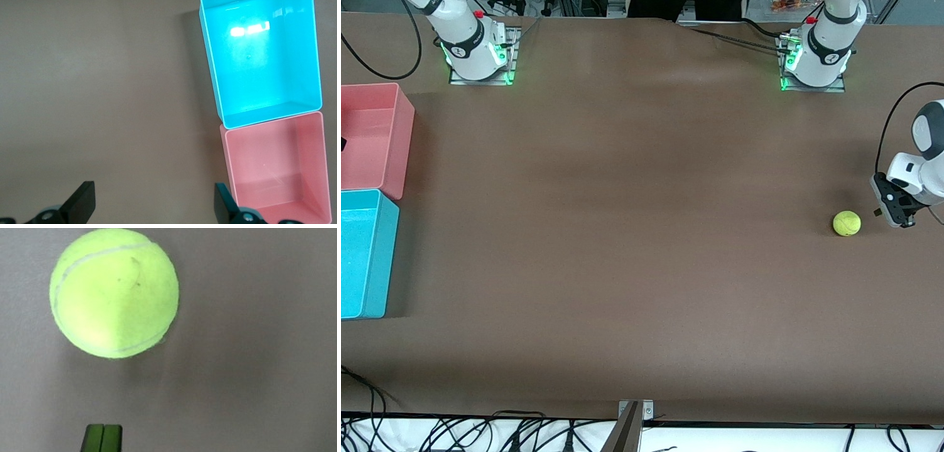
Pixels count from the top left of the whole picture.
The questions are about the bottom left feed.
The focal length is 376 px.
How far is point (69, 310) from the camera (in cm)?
17.5
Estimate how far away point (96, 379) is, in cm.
22.6
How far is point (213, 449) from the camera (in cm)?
23.3
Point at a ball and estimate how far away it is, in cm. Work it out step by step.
Pixel: (113, 293)
Endpoints: (49, 293), (179, 293)
Size in the image = 179 − 49 = 130 px
Actual size ≈ 6.3 cm
Depth = focal length × actual size / size in the image = 376 × 6.3 / 130 = 18.2 cm
